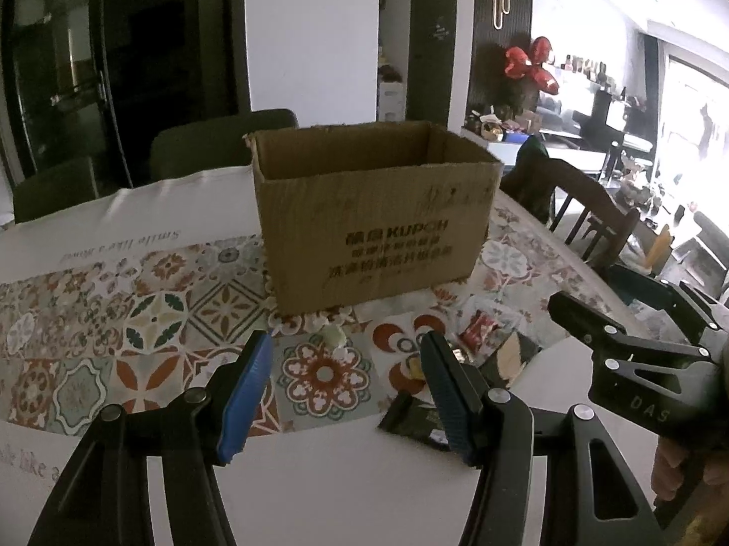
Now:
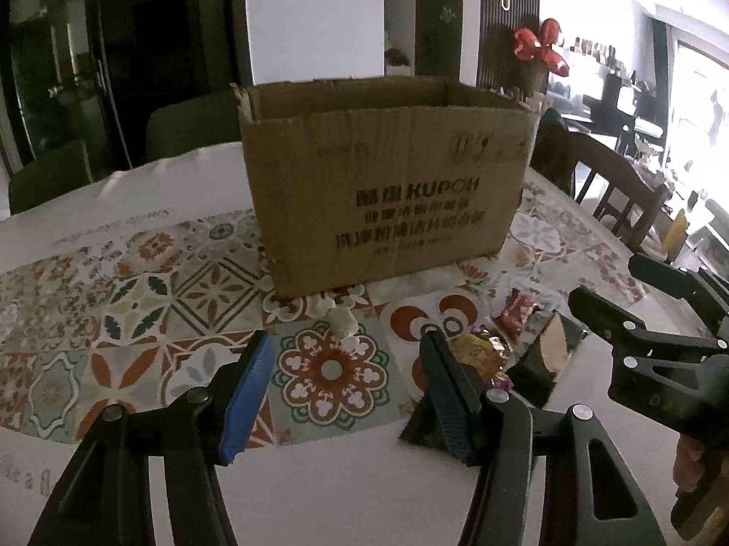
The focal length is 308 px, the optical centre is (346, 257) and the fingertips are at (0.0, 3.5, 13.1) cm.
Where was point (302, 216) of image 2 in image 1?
[302, 253]
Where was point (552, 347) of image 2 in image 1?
[507, 359]
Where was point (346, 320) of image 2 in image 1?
[336, 335]
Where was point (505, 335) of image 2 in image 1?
[467, 348]
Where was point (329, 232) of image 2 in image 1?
[324, 264]
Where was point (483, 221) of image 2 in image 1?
[451, 254]
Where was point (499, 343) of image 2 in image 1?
[460, 355]
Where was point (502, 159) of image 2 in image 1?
[469, 202]
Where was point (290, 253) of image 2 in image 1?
[291, 280]
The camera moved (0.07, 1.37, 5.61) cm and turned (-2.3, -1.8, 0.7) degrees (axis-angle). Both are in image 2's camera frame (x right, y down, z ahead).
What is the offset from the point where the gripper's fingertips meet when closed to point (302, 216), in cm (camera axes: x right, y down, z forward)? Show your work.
Match in image 1: (302, 253)
Lens distortion: small
Without the rotation = (302, 253) rotated by (2.3, 1.8, -0.7) degrees = (312, 241)
Parallax in y = 241 - 216 = 25 px
Pixels from centre = 241 - 257 = -16 px
Depth = (focal length * move down - pixels from centre * move ahead) / parallax = (308 * 1.37 - (-16) * 5.61) / 25 = (421.96 - (-89.76)) / 25 = 511.72 / 25 = 20.5 cm
Right of the camera = (x - centre x) * depth / focal length = (302 - 346) * 20.5 / 308 = -2.9 cm
Down from the camera = (y - centre y) * depth / focal length = (216 - 257) * 20.5 / 308 = -2.7 cm
Offset = (right, down, depth) - fingertips = (-2.9, -2.7, 20.5) - (0.0, 3.5, 13.1) = (-2.9, -6.2, 7.4) cm
Between the fingers? no
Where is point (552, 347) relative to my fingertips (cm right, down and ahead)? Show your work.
Match in image 1: (507, 359)
Lens distortion: too large to triangulate
Depth by eye: about 19.2 cm
Right of the camera: about 15.9 cm
Down from the camera: about 6.9 cm
Offset = (right, down, depth) - fingertips = (15.9, 6.9, 19.2) - (0.0, 3.5, 13.1) = (15.9, 3.4, 6.1) cm
Between the fingers? no
